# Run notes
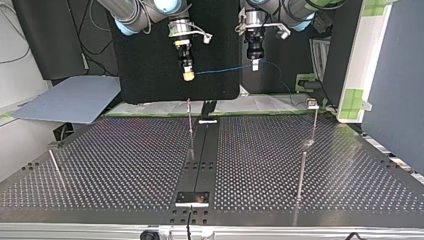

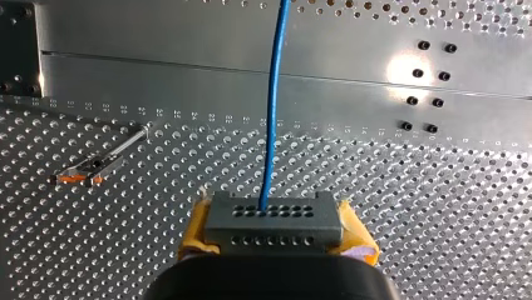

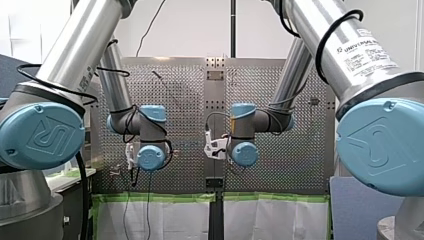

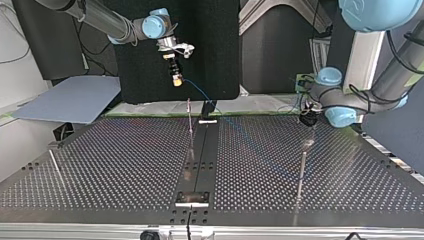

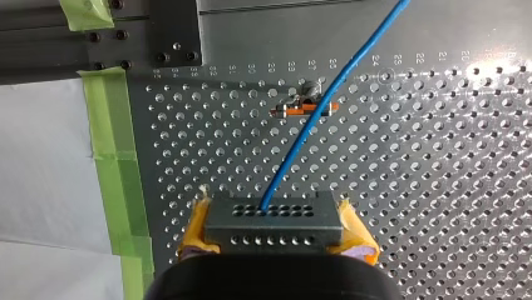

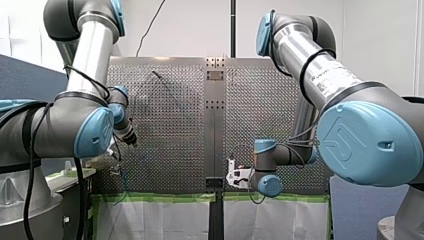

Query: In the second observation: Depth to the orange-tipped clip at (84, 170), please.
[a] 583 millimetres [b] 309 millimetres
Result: b
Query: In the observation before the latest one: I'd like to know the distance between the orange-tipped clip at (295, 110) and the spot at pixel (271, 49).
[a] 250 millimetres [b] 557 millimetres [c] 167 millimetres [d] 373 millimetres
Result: c
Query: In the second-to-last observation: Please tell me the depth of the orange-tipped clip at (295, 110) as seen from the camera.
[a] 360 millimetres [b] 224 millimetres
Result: b
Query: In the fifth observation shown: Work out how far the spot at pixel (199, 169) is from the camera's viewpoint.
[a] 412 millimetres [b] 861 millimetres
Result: a
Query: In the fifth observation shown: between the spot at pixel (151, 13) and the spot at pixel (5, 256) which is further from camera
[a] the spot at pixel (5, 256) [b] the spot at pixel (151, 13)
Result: a
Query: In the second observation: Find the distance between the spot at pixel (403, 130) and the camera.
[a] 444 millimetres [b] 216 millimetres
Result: a
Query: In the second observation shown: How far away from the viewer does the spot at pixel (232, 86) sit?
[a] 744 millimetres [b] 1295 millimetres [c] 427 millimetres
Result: c
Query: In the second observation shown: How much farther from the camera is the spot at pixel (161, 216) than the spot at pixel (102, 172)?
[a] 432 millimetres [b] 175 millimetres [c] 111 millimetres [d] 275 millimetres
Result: b
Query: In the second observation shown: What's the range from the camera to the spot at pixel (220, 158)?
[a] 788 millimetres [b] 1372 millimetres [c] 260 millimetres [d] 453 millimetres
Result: d
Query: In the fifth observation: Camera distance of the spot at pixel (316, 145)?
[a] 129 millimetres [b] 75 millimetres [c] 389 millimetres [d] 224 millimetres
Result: c
